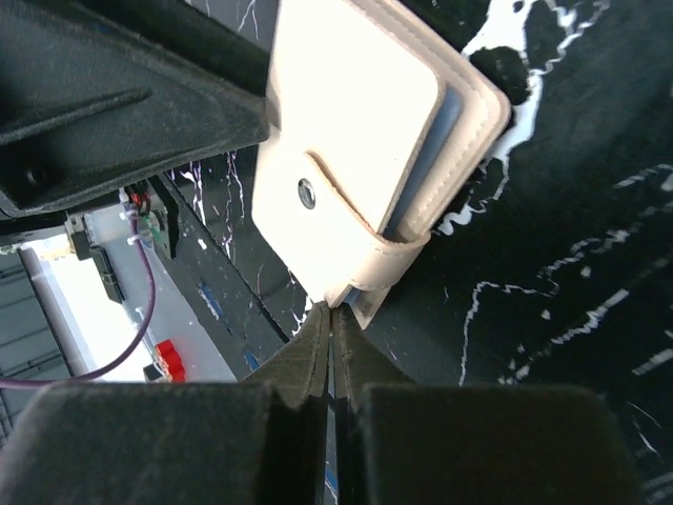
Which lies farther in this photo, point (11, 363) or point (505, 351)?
point (11, 363)

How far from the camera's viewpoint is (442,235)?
12.7 cm

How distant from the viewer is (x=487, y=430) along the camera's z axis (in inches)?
1.24

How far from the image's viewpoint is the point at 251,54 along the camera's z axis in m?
0.146

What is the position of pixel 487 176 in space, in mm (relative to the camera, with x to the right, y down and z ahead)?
(39, -21, 108)

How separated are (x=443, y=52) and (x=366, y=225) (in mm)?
46

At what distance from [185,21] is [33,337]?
2586 mm

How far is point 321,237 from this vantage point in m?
0.130

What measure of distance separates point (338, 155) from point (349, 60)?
0.024 m

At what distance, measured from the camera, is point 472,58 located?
0.326 feet

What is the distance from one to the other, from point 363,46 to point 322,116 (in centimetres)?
2.4

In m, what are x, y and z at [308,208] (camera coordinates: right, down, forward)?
(-0.009, -0.015, 0.131)

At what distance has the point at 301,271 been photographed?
6.09 inches

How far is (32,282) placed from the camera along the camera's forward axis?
2.346 m

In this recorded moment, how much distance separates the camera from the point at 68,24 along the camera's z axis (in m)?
0.103

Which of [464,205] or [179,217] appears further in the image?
[179,217]
